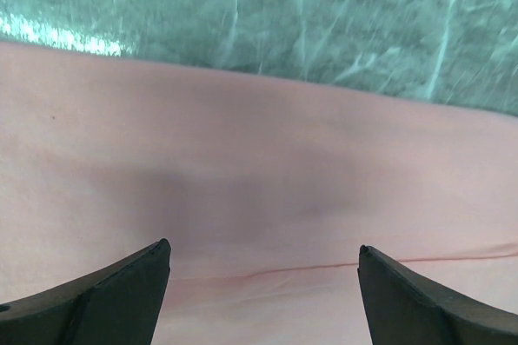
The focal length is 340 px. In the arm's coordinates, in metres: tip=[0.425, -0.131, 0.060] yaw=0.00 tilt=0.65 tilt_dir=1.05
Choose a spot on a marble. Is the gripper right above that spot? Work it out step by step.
Marble: at (478, 54)
Where the gripper would land: (237, 217)
Error right in the picture ≈ 0.150 m
Error up in the picture ≈ 0.090 m
Picture right, in the arm's axes = (cos(yaw), sin(yaw)) = (cos(0.00), sin(0.00)) = (1.000, 0.000)
Picture up, in the arm's axes = (-sin(yaw), cos(yaw)) = (0.000, 1.000)
Move = error right × picture right + error up × picture up = 0.150 × (1.000, 0.000) + 0.090 × (0.000, 1.000) = (0.150, 0.090) m
Goal = tip + move = (0.425, -0.131) + (0.150, 0.090) = (0.575, -0.041) m
Length of the move = √(0.150² + 0.090²) = 0.175 m
Lined up (within 0.02 m)? 0.175 ≥ 0.02, so no
